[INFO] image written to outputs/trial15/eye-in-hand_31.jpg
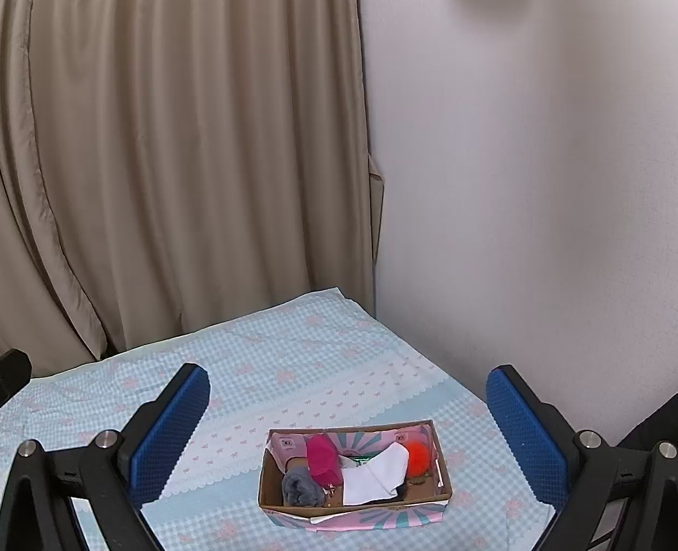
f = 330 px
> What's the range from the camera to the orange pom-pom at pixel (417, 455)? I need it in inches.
roughly 20.6 in
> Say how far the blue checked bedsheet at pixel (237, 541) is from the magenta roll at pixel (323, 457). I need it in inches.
roughly 9.4 in
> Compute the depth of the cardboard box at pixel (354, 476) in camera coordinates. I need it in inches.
roughly 19.9 in
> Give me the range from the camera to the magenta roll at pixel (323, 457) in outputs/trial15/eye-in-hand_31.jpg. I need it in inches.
roughly 20.5 in
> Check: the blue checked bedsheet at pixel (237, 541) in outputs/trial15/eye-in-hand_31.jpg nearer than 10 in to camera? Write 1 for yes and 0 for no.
0
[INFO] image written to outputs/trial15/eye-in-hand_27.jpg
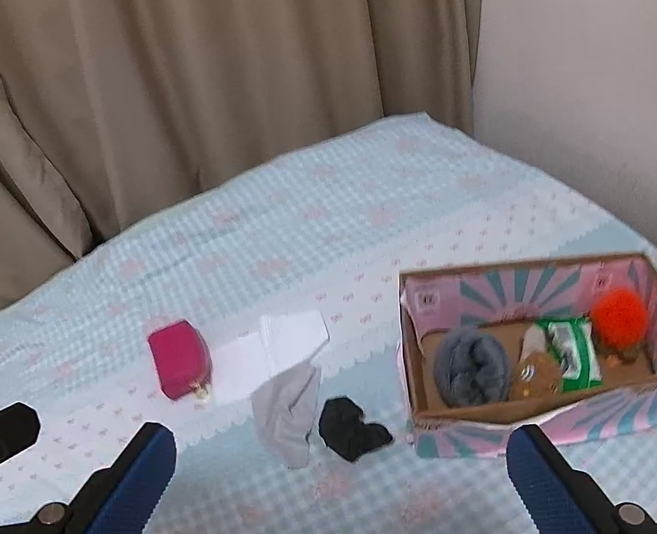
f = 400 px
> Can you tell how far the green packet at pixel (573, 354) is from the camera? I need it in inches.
roughly 14.0 in
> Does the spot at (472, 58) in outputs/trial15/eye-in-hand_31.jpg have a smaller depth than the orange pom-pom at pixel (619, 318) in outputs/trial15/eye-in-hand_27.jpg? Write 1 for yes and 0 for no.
0
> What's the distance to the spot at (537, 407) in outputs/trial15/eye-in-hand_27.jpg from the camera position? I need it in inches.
roughly 11.0 in
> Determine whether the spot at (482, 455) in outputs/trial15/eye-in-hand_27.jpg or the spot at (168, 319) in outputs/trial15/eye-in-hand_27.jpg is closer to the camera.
the spot at (482, 455) in outputs/trial15/eye-in-hand_27.jpg
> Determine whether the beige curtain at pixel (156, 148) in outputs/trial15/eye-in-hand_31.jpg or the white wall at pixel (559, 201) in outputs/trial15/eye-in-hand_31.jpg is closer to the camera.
the white wall
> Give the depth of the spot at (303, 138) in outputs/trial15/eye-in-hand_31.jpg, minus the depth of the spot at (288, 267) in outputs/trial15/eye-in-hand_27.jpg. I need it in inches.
16.4 in
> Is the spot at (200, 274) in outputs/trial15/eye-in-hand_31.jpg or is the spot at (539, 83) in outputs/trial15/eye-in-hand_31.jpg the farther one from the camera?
the spot at (200, 274) in outputs/trial15/eye-in-hand_31.jpg
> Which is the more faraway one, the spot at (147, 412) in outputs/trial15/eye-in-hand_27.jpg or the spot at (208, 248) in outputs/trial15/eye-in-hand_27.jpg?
the spot at (208, 248) in outputs/trial15/eye-in-hand_27.jpg
